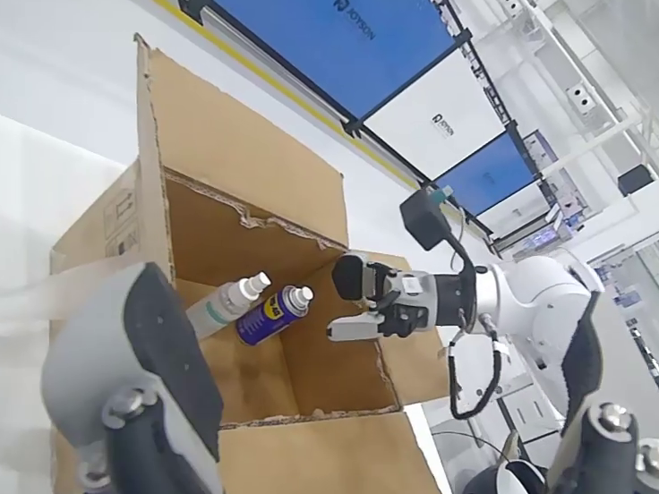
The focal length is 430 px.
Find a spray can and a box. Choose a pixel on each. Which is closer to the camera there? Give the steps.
Spray can: pixel (283, 306), depth: about 52.6 cm
Box: pixel (219, 198), depth: about 42.8 cm
Compare the depths: 42.8 < 52.6
Answer: box
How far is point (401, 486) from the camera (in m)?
0.418
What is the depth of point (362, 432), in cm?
41.9
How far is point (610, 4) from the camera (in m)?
5.976
